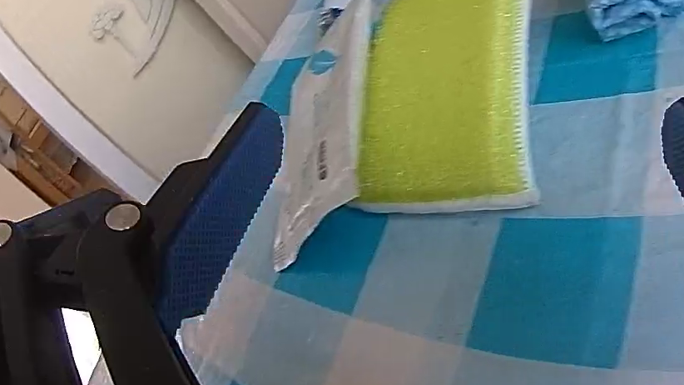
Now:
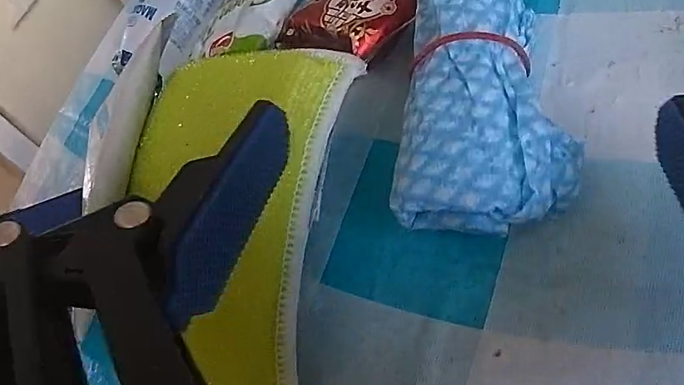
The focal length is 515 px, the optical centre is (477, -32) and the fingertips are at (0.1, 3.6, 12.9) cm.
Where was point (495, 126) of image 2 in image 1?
out of view
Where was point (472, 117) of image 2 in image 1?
out of view
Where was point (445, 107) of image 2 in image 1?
out of view
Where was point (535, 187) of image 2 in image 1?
out of view
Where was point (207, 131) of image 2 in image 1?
[439, 14]
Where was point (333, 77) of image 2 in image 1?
out of view
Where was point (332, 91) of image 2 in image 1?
out of view
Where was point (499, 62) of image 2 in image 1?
out of view
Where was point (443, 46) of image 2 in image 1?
out of view
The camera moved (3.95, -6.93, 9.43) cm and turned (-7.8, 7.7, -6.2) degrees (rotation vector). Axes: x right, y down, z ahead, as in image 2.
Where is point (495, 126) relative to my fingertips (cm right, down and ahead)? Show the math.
Match in image 1: out of view, so can't triangulate
Estimated depth: about 12.2 cm
Right of the camera: about 0.4 cm
Down from the camera: about 3.9 cm
From the fingertips = (right, down, depth) - fingertips = (0.4, 3.9, 12.2) - (0.1, 3.6, 12.9) = (0.3, 0.3, -0.7) cm
If I closed now, would that point be between the fingertips? yes
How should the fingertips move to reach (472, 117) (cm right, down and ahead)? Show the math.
Match in image 1: out of view, so can't triangulate
Estimated depth: about 12.4 cm
Right of the camera = (x - centre x) * depth / focal length = (472 - 477) * 12.4 / 515 = -0.1 cm
Down from the camera = (y - centre y) * depth / focal length = (117 - (-32)) * 12.4 / 515 = 3.6 cm
From the fingertips = (right, down, depth) - fingertips = (-0.1, 3.6, 12.4) - (0.1, 3.6, 12.9) = (-0.2, 0.0, -0.5) cm
If I closed now, would that point be between the fingertips? yes
